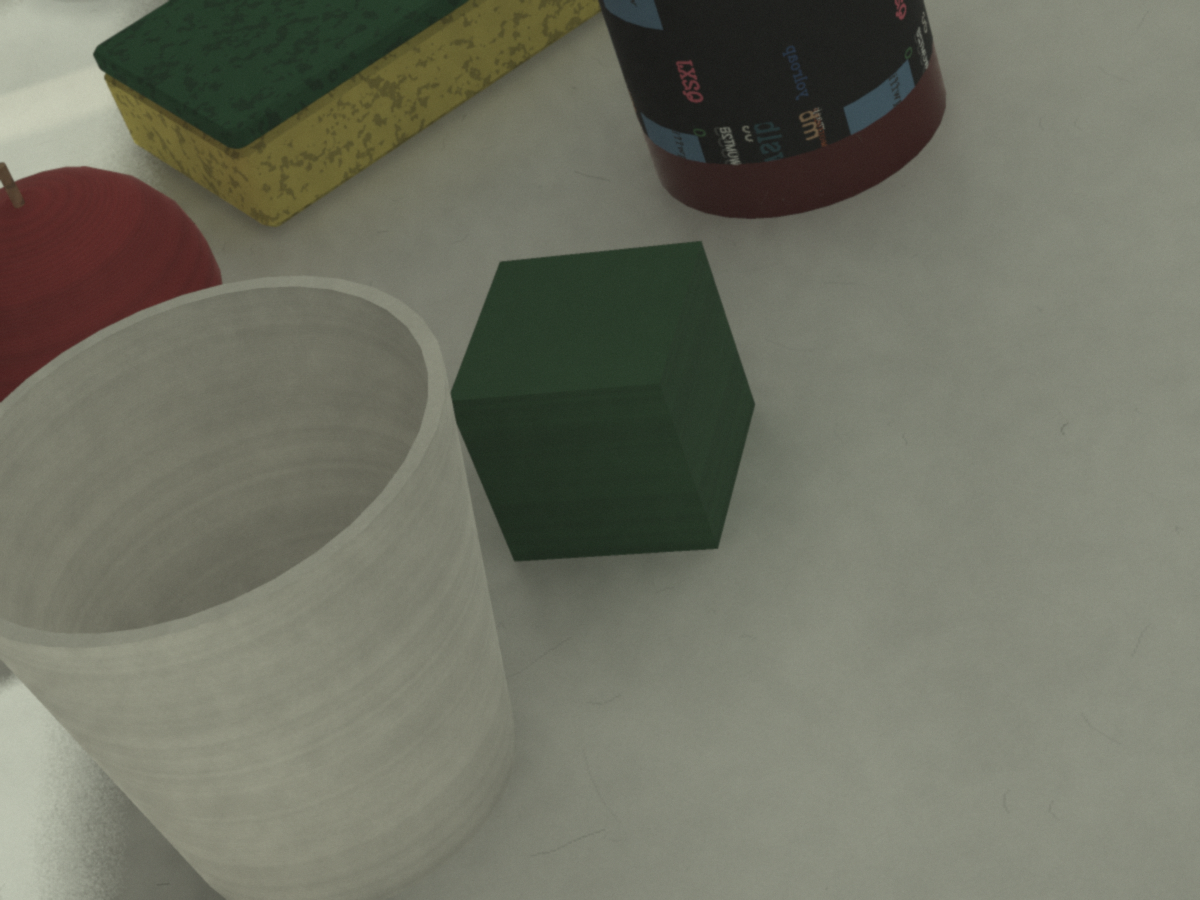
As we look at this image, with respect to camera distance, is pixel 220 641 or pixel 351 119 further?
pixel 351 119

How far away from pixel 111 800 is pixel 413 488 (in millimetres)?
123

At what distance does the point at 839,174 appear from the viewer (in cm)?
60.4

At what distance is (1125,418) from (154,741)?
0.642ft

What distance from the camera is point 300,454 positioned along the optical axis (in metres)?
0.51

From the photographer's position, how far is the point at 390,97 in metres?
0.67

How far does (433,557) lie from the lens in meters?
0.45

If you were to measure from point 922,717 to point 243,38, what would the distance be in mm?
282

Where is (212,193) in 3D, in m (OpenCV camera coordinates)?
(-0.095, -0.063, 0.686)

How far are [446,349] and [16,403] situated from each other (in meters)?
0.14

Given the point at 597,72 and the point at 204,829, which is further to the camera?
the point at 597,72

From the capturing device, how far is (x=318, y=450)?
51.0 cm

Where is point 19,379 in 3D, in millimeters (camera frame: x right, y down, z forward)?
(-120, -15, 578)

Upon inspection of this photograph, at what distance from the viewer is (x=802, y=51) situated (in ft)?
1.92

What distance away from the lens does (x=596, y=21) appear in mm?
696

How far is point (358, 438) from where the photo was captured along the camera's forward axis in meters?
0.50

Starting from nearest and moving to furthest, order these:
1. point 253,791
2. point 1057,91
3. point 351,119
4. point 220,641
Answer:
point 220,641
point 253,791
point 1057,91
point 351,119
